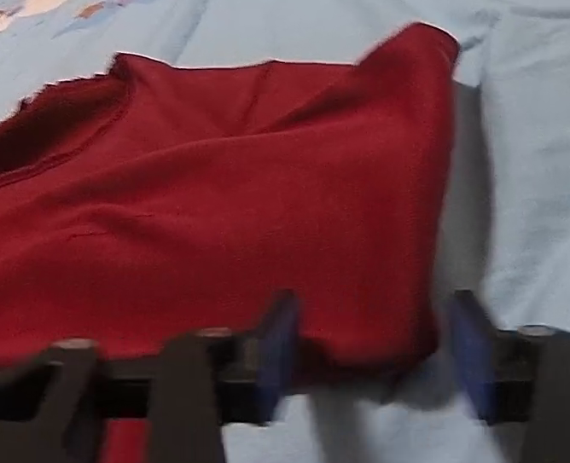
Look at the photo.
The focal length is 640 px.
What is the true 3D distance from pixel (202, 164) to pixel (175, 77)? Report lengths in cm. -> approx. 12.8 cm
Of the two, pixel (307, 20) and pixel (417, 236), which one is farther back? -> pixel (307, 20)
Give me the range from the camera to pixel (207, 310). Report lengths in cm. -> approx. 19.3 cm
Estimate the camera's range to pixel (431, 238). Report lengths in cm. -> approx. 16.9 cm
